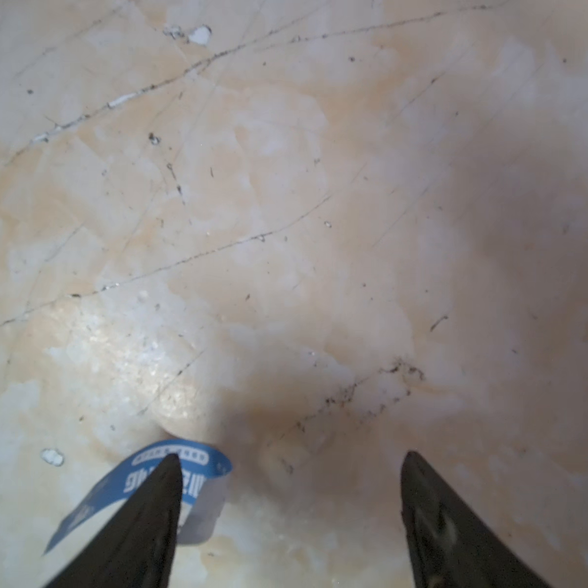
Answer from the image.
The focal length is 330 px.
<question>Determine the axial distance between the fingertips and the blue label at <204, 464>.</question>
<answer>1.2 cm.</answer>
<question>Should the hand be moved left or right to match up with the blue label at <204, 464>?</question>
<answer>Left.</answer>
